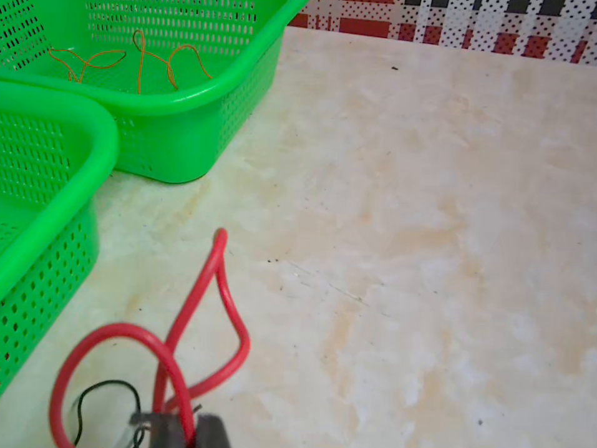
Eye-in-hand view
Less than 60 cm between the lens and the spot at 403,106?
Yep.

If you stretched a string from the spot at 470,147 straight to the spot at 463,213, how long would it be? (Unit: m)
0.079 m.

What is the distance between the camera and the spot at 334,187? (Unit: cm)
35.3 cm.

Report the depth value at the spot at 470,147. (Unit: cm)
39.6 cm.

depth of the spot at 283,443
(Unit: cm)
22.1 cm.

